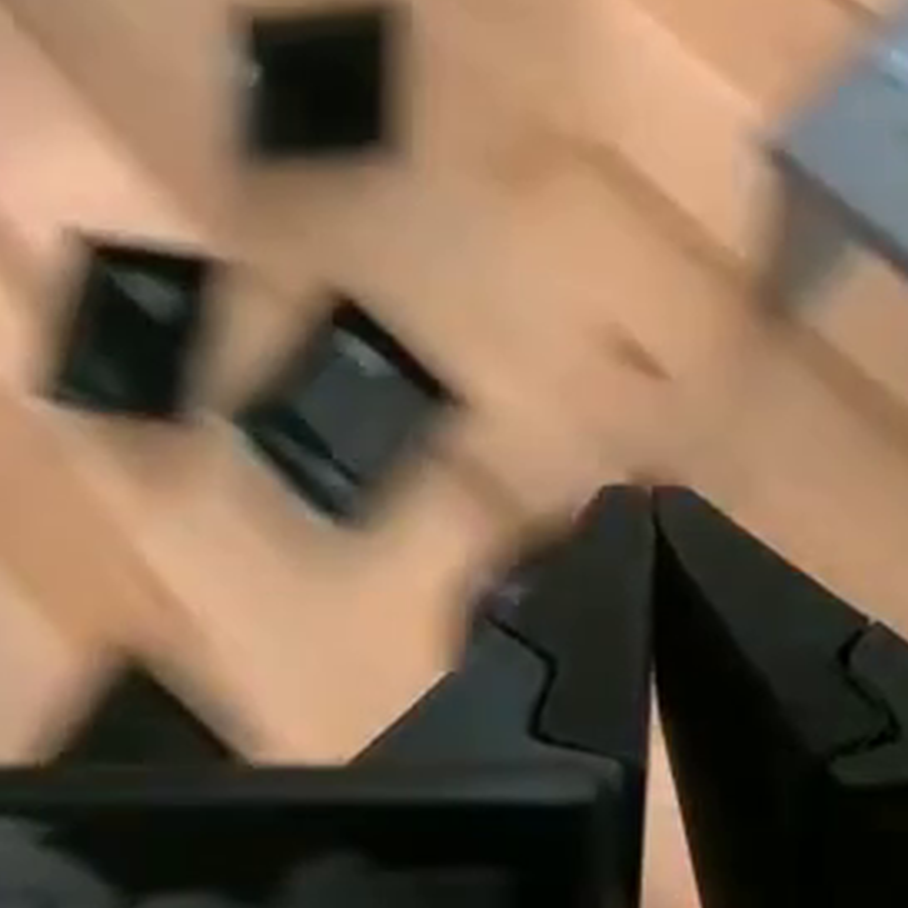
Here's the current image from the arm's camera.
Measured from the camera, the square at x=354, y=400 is 0.373 m away.
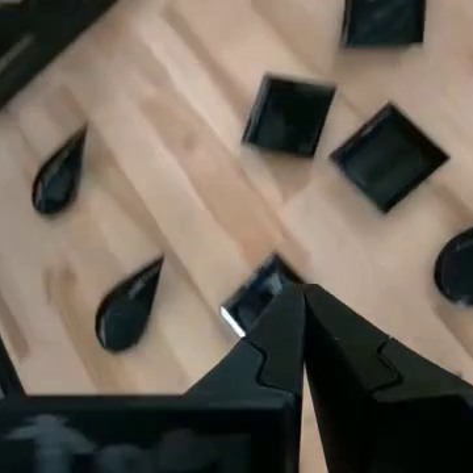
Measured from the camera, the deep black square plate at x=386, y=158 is 0.316 m away.
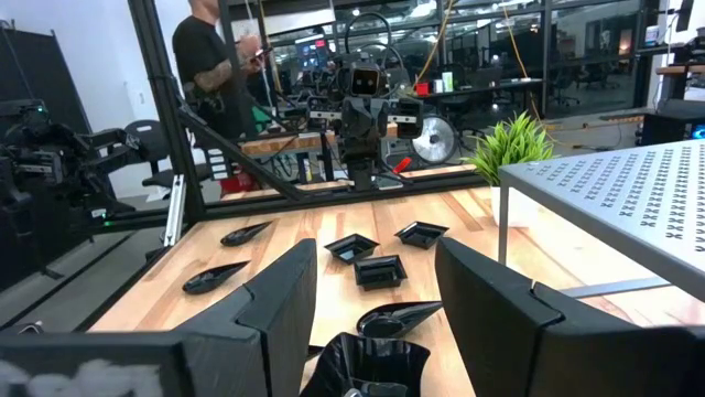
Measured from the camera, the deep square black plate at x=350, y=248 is 0.535 m away.
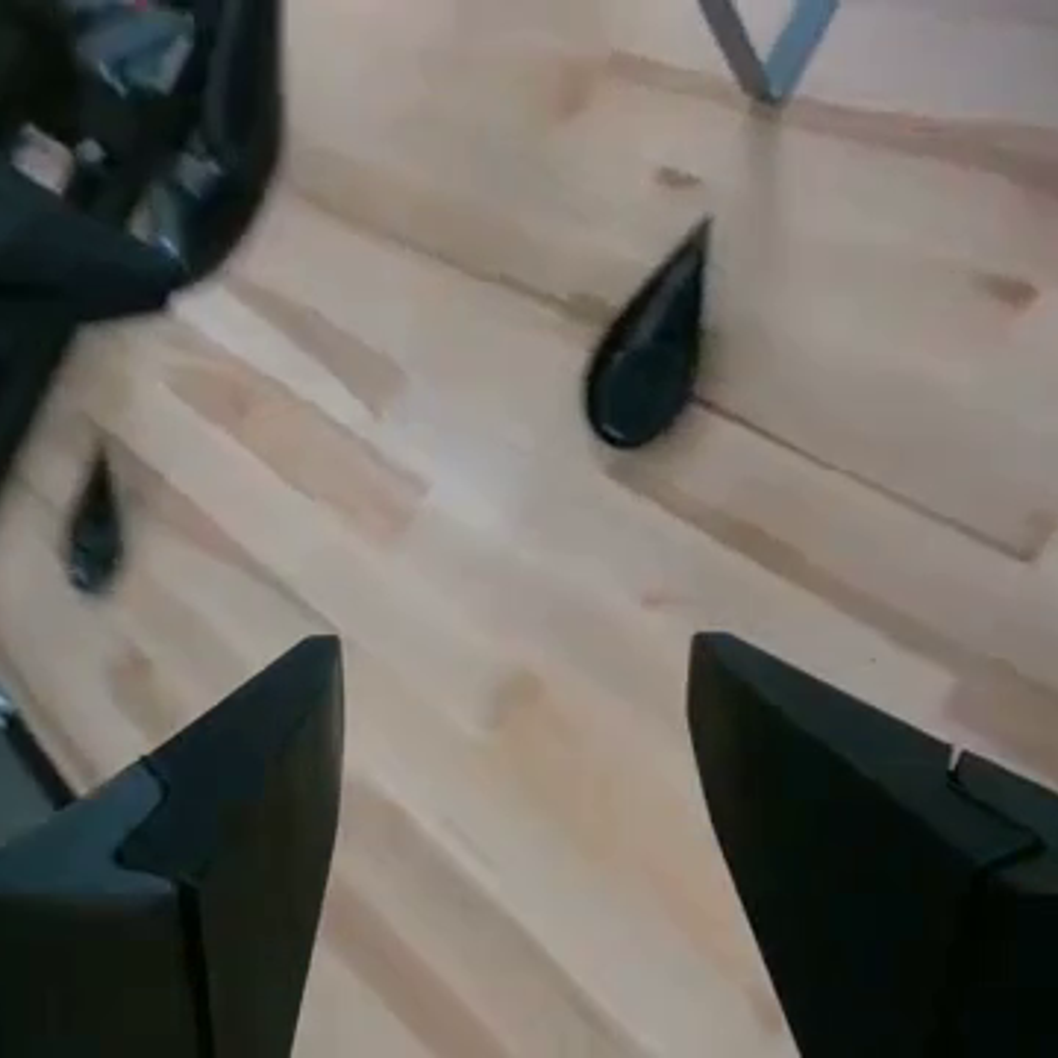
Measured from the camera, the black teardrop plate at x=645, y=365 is 0.397 m away.
